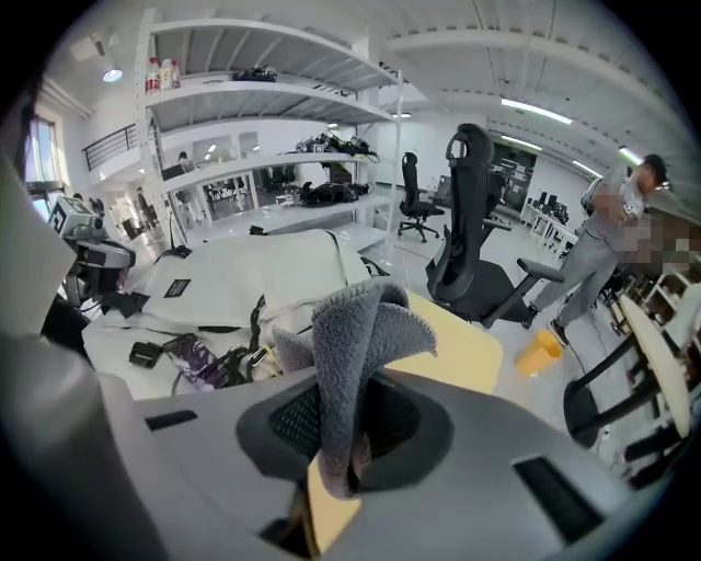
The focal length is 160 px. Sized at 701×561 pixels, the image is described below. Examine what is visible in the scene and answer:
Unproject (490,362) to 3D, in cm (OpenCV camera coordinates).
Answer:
(19.9, 11.1, 17.9)

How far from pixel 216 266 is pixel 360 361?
28.4 cm

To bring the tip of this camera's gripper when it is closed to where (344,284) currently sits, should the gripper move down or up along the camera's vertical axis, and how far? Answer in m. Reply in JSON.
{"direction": "up", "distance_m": 0.053}

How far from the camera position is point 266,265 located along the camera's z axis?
0.239 m

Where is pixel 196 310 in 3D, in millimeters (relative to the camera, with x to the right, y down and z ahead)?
(-187, 33, 159)

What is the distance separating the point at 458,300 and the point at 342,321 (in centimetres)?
82.3

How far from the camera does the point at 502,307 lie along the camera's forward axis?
0.579 meters

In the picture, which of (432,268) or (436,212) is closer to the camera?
(432,268)

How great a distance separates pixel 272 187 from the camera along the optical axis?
4.460 metres

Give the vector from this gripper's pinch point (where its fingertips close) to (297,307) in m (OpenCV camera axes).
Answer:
(-0.052, -0.026, 0.076)

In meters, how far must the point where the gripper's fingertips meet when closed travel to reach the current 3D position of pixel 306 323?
0.080

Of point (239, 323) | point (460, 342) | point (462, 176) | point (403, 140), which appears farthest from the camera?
point (403, 140)

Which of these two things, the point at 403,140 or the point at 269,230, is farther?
the point at 403,140

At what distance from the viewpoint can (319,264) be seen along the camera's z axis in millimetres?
253

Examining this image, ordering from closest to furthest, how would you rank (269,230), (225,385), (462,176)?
(225,385), (462,176), (269,230)

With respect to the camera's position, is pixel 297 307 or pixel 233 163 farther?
pixel 233 163

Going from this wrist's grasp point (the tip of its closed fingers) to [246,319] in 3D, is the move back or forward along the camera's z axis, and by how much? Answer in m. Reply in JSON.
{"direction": "forward", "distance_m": 0.072}

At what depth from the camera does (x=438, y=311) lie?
259 millimetres

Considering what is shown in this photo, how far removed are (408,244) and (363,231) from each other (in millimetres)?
648

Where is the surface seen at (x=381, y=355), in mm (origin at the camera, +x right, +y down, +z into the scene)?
(18, 39, 86)

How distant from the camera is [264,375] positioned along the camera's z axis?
142 mm

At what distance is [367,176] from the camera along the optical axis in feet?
6.215

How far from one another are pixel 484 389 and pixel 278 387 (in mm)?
236

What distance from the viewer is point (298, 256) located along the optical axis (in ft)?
0.872

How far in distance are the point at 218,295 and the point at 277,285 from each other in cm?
8.5

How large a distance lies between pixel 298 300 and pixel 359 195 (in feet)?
6.015

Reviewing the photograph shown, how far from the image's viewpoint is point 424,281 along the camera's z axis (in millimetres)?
1545
